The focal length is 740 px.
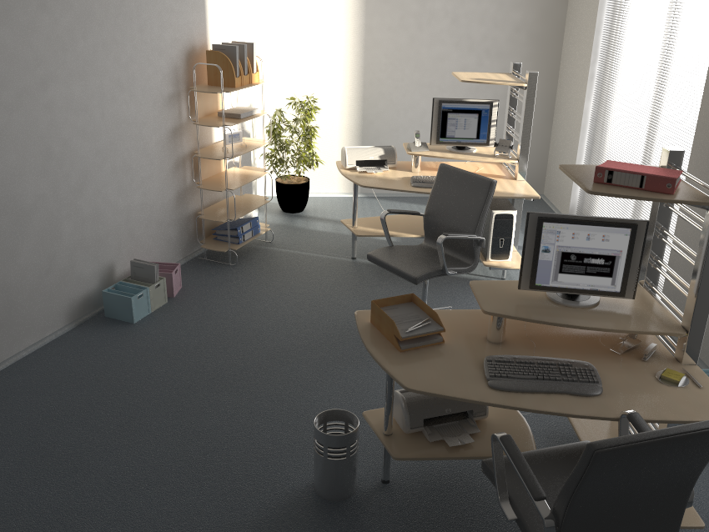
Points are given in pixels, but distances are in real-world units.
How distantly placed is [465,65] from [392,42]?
752 millimetres

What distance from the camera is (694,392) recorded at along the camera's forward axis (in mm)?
3006

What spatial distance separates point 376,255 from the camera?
479 cm

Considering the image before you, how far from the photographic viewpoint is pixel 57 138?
14.9ft

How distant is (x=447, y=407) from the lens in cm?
347

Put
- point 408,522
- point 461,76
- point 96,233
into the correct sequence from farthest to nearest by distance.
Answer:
point 461,76 → point 96,233 → point 408,522

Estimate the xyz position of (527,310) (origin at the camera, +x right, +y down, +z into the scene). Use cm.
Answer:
(78, 20, 331)

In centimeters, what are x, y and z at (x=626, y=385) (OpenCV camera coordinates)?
(112, 49, 304)

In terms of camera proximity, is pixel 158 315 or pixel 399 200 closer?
pixel 158 315

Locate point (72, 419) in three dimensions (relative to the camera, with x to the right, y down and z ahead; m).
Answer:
(-1.51, 0.82, 3.98)

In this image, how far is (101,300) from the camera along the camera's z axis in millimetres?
5171

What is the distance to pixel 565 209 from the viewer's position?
7.14 meters

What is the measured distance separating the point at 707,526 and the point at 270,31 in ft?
18.2

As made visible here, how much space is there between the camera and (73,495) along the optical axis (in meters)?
3.43

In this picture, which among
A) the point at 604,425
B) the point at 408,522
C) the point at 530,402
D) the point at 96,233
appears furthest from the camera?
the point at 96,233

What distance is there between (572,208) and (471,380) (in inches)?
174

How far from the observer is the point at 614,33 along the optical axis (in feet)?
20.3

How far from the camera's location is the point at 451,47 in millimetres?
7171

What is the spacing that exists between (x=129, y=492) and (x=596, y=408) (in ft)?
7.01

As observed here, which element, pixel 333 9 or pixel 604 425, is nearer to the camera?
pixel 604 425

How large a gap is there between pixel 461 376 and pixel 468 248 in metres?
1.82

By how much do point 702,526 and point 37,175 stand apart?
13.1 feet

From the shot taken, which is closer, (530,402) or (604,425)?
(530,402)
